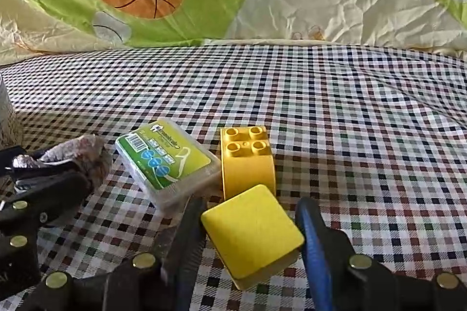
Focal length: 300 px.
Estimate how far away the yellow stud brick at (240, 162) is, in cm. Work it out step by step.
Real size: about 3.1 cm
Edge pixels: (221, 164), (273, 160)
Apparent size = sqrt((273 - 221)^2 + (164 - 160)^2) = 52 px
Distance = focal length * real size / apparent size = 300 * 3.1 / 52 = 17.9 cm
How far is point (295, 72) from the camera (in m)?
0.360
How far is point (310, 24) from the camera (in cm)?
41.3
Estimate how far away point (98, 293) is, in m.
0.064
